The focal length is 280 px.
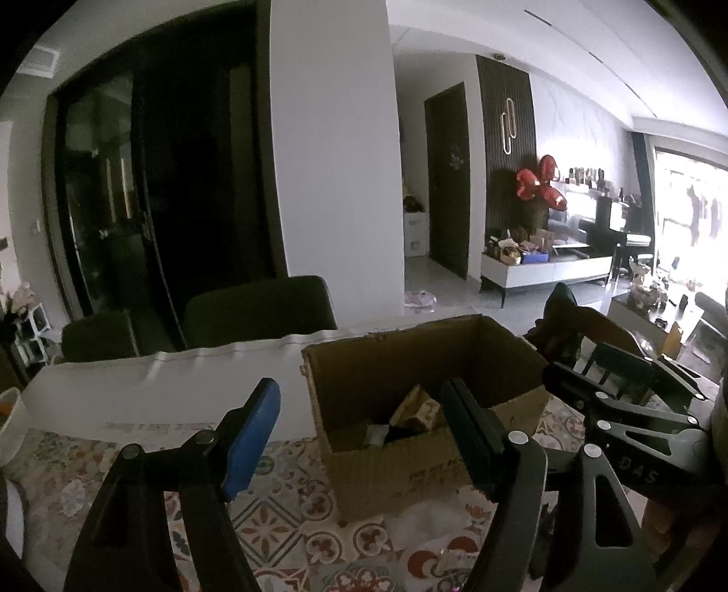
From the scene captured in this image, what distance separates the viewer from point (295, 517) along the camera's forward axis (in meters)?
0.250

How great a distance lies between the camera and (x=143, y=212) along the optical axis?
3.540 feet

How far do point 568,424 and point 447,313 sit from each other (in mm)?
411

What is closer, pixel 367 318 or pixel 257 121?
pixel 257 121

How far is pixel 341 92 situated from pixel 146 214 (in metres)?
1.158

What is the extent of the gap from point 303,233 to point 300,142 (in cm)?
43.5

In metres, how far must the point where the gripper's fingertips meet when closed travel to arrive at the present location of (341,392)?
0.215

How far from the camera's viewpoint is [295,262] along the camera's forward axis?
4.315 feet

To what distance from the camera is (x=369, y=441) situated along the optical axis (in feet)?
1.069

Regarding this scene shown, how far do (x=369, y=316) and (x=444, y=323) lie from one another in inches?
47.87

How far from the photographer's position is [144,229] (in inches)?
44.06

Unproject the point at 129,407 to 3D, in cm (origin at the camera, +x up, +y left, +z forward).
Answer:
(-19.5, 46.2, 39.1)

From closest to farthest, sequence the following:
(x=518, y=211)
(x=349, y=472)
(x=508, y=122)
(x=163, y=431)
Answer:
1. (x=349, y=472)
2. (x=163, y=431)
3. (x=508, y=122)
4. (x=518, y=211)

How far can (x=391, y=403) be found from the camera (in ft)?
1.207

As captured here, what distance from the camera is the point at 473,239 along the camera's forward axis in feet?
8.295

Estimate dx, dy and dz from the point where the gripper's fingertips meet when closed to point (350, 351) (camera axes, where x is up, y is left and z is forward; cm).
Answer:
(-1.2, 1.1, 18.1)

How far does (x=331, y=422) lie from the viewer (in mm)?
355

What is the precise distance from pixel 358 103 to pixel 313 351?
125.6cm

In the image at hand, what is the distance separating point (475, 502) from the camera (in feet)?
0.814

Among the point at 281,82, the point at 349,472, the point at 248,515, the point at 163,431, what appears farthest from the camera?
the point at 281,82

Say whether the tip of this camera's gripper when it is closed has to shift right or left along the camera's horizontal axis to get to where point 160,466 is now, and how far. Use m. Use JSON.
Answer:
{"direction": "left", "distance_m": 0.062}

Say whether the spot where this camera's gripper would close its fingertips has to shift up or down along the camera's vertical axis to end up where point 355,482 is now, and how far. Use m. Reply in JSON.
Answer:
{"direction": "down", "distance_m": 0.104}

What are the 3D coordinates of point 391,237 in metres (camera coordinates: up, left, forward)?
(0.365, -0.157, 1.381)

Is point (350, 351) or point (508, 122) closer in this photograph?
point (350, 351)

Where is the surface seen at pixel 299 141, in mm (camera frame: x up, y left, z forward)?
(754, 275, 1073)

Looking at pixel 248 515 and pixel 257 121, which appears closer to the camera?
pixel 248 515

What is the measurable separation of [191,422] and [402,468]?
368mm
